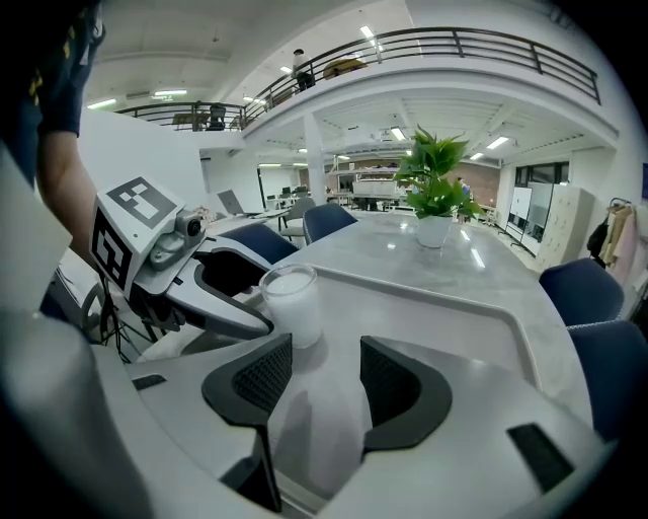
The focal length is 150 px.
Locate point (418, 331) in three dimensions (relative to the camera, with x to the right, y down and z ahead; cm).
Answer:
(11.7, 8.8, 16.3)

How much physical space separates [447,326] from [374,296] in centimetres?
11.4

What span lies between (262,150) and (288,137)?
1349 millimetres

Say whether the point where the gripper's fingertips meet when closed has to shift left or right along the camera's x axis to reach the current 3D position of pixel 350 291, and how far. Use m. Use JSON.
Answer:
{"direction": "right", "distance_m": 0.050}

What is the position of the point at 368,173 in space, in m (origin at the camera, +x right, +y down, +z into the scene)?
(0.759, -1.532, 2.422)

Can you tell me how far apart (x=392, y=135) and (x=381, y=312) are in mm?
4339

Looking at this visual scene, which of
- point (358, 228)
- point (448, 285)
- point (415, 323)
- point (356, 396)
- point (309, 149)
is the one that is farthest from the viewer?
point (309, 149)

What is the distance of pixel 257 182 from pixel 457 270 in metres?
5.86

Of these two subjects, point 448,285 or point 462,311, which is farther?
point 448,285

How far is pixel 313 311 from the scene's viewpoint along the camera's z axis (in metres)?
0.15

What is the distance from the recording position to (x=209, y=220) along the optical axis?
86.3 centimetres

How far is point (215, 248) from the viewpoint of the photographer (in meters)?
0.15

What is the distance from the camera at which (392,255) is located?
38.6 centimetres

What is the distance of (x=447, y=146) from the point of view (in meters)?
0.24

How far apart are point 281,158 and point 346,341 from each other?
5.74 m

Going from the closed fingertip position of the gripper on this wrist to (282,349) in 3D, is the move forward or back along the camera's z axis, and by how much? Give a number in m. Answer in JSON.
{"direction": "back", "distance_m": 0.021}

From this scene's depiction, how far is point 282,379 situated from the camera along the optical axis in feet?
0.27

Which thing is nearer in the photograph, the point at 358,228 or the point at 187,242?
the point at 187,242

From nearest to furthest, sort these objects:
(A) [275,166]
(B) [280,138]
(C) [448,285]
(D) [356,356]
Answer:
(D) [356,356] → (C) [448,285] → (B) [280,138] → (A) [275,166]

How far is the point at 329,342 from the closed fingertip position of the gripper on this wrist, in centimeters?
7.6

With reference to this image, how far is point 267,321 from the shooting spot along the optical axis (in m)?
0.13

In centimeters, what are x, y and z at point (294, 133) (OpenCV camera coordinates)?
(-79.5, -331.2, 324.8)

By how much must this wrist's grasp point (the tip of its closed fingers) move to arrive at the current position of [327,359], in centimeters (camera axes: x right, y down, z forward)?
(1.0, 5.3, 4.2)

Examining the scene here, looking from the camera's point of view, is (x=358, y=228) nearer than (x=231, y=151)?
Yes

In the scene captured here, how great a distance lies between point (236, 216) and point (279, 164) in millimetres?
4482

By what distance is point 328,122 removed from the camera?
2715mm

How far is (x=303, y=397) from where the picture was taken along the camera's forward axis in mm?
112
